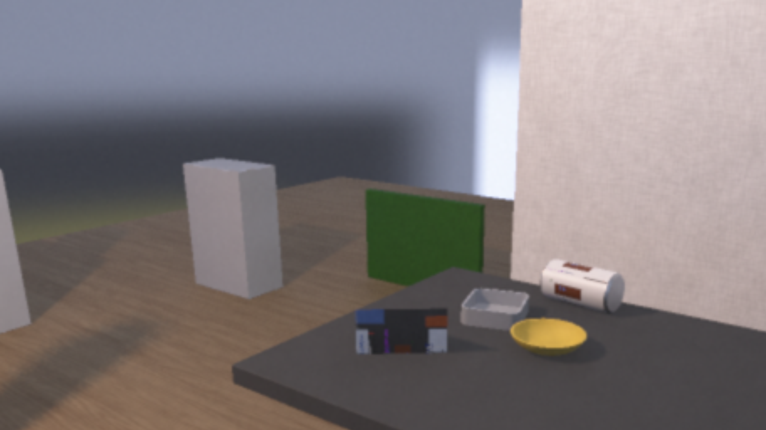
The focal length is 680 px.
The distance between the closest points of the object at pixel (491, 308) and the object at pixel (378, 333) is 50 mm.
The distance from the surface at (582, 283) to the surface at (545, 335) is 140 mm.
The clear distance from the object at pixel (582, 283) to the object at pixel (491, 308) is 47 mm.
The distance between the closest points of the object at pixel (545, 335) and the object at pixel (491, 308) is 24 mm.
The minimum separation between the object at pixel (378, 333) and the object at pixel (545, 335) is 90 mm.
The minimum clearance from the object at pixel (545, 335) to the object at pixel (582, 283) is 104 mm.
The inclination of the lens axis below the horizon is 13 deg.
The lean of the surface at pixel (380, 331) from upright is 0 deg.
